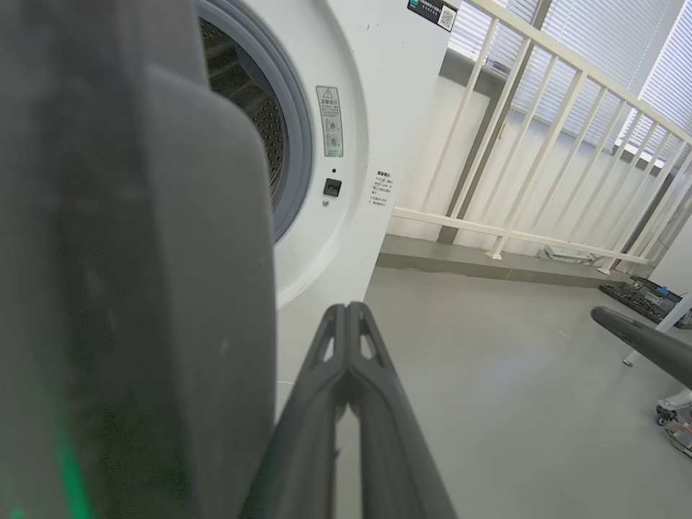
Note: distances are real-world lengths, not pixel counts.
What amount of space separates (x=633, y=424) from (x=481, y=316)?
49.4cm

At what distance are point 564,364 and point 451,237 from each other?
695mm

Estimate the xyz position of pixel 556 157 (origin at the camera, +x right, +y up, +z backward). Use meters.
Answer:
(0.894, 0.435, -1.497)

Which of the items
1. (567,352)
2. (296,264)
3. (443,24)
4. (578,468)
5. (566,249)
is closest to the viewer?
(443,24)

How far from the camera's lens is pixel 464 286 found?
1.434 m

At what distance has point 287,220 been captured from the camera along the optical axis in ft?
1.528

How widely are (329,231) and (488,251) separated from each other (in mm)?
1325

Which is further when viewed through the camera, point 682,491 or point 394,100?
point 682,491

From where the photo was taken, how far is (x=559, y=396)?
0.949m

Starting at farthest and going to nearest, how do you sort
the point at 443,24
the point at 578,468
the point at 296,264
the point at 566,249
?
the point at 566,249
the point at 578,468
the point at 296,264
the point at 443,24

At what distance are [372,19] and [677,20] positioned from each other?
6.393 ft

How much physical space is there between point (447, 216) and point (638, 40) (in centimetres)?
110.3

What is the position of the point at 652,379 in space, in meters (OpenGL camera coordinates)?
(1.013, -0.399, -1.147)

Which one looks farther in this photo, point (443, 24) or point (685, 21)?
point (685, 21)

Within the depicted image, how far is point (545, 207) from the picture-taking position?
5.079 feet

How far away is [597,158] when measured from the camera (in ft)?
5.137

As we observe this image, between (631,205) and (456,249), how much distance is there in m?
1.049

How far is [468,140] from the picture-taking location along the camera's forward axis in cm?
135.7

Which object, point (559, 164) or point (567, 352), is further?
point (559, 164)

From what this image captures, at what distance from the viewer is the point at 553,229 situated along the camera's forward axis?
5.450 ft

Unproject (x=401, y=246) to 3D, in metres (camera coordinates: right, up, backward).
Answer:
(0.225, 0.051, -1.482)

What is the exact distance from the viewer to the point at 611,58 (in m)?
1.417

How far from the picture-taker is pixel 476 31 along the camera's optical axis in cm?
113.8
